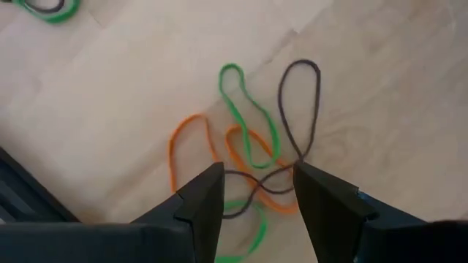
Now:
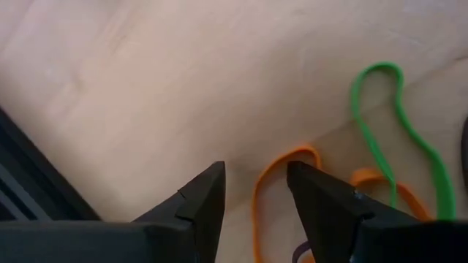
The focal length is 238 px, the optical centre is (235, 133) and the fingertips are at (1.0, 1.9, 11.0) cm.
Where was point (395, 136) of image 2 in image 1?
[244, 104]
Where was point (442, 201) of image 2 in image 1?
[274, 138]
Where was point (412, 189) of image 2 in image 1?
[257, 132]
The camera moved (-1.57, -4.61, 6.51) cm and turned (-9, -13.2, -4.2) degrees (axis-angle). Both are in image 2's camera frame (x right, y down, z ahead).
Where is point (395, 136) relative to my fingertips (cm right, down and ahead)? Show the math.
Same point in image 1: (244, 104)
Lens distortion: small
Corrected for the turn = (244, 104) rotated by (9, 13.2, 4.2) degrees = (305, 66)
Shift in x = 305 - 395 = -90 px
Pixels from centre = 305 - 235 = 70 px
Depth = (focal length * move right - pixels from centre * move ahead) / shift = (238 * (-1.57) - 70 * 6.51) / (-90) = (-373.66 - 455.7) / (-90) = -829.36 / (-90) = 9.2 cm
Right of the camera = (x - centre x) * depth / focal length = (395 - 235) * 9.2 / 238 = 6.2 cm
Down from the camera = (y - centre y) * depth / focal length = (136 - 133) * 9.2 / 238 = 0.1 cm
From the fingertips = (right, down, depth) - fingertips = (6.2, 0.1, 9.2) - (1.0, 1.9, 11.0) = (5.2, -1.8, -1.8) cm
Between the fingers? no
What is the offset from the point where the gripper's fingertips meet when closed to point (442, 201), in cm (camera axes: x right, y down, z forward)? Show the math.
Same point in image 1: (274, 138)
Lens distortion: small
Corrected for the turn = (274, 138) rotated by (9, 13.2, 4.2) degrees = (335, 105)
Shift in x = 335 - 442 = -107 px
Pixels from centre = 335 - 235 = 100 px
Depth = (focal length * move right - pixels from centre * move ahead) / shift = (238 * (-1.57) - 100 * 6.51) / (-107) = (-373.66 - 651) / (-107) = -1024.66 / (-107) = 9.6 cm
Right of the camera = (x - centre x) * depth / focal length = (442 - 235) * 9.6 / 238 = 8.3 cm
Down from the camera = (y - centre y) * depth / focal length = (201 - 133) * 9.6 / 238 = 2.7 cm
From the fingertips = (right, down, depth) - fingertips = (8.3, 2.7, 9.6) - (1.0, 1.9, 11.0) = (7.3, 0.8, -1.4) cm
Between the fingers? no
